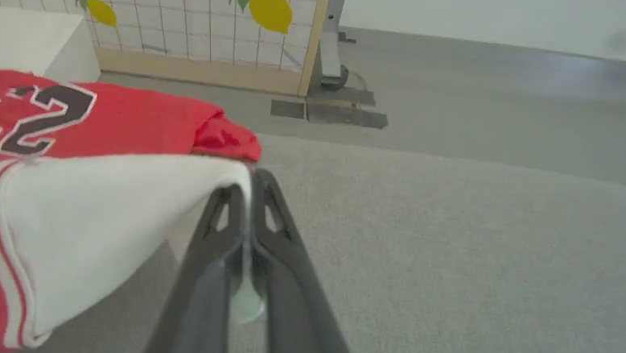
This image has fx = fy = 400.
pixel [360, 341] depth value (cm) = 23.1
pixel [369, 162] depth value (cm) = 32.6
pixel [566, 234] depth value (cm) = 31.9
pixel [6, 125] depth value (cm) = 26.2
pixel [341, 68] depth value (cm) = 90.5
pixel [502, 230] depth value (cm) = 30.7
